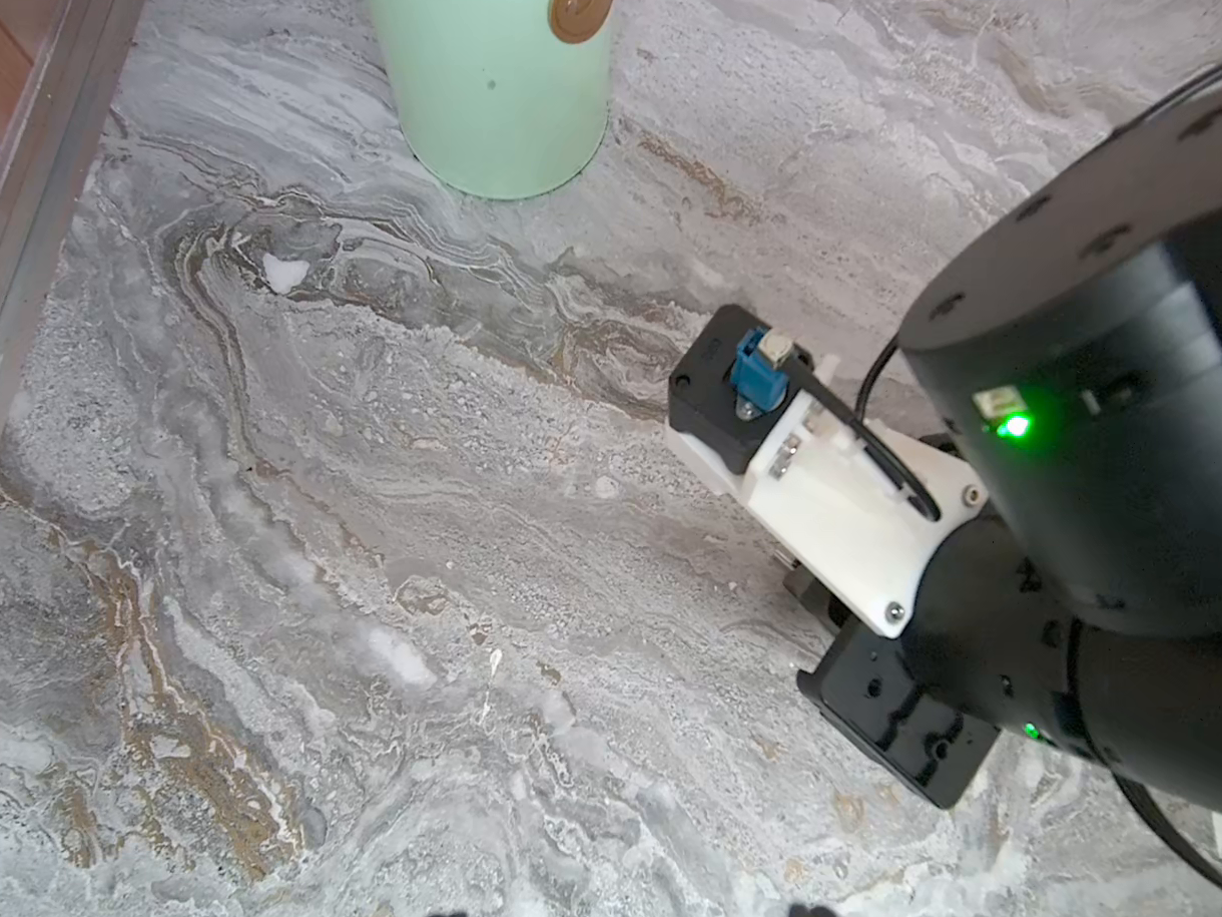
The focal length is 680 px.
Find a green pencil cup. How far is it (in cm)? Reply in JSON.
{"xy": [486, 9], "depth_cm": 24.3}
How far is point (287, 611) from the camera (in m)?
0.29
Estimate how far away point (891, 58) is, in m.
0.36
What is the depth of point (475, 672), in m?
0.29
